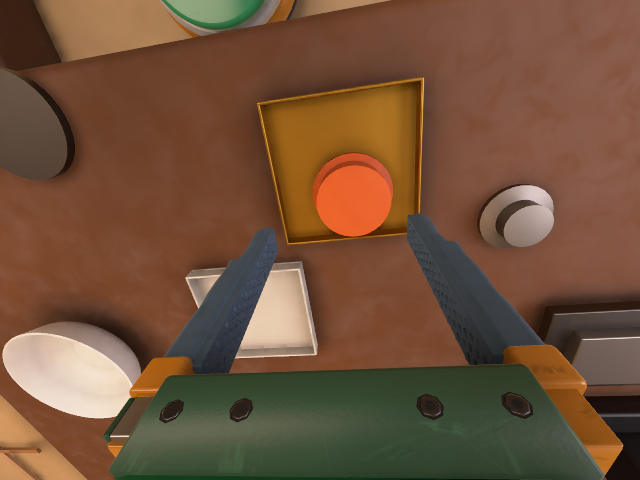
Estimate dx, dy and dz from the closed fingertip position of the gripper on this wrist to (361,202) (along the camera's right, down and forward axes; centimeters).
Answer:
(2.5, -3.0, 7.8)

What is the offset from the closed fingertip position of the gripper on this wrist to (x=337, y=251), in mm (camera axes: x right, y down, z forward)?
(8, 17, 150)

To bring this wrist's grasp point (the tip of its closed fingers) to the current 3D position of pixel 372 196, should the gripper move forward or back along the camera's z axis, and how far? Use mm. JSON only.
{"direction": "forward", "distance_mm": 76}

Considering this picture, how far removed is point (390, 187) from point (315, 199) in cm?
7.5

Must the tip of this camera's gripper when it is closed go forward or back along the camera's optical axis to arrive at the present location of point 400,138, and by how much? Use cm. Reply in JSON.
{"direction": "forward", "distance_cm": 8.3}

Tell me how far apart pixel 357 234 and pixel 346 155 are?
75mm

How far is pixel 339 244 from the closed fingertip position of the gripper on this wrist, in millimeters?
146

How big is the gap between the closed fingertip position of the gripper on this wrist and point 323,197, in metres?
0.09

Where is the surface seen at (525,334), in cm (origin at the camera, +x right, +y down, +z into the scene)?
(5.6, 2.6, 7.4)

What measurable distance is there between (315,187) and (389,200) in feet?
0.24

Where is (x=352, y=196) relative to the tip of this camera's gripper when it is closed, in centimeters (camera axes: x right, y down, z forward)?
(1.7, -3.5, 7.6)

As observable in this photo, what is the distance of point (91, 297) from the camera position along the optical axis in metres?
0.38

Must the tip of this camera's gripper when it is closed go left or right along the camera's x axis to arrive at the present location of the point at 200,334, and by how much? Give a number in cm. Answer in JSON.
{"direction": "left", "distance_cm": 5.2}

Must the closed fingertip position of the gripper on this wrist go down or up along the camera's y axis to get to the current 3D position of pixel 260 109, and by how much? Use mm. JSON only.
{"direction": "up", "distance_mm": 109}

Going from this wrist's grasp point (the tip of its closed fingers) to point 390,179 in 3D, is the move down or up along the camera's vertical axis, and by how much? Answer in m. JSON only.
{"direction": "up", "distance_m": 0.054}

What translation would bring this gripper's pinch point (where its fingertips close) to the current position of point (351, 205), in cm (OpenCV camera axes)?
(1.6, -2.7, 8.0)

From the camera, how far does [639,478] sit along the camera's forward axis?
0.35 meters

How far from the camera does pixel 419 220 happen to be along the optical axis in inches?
5.83

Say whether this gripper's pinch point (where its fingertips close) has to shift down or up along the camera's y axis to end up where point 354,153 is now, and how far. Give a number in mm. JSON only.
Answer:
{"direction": "up", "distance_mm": 77}

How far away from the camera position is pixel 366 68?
234 millimetres
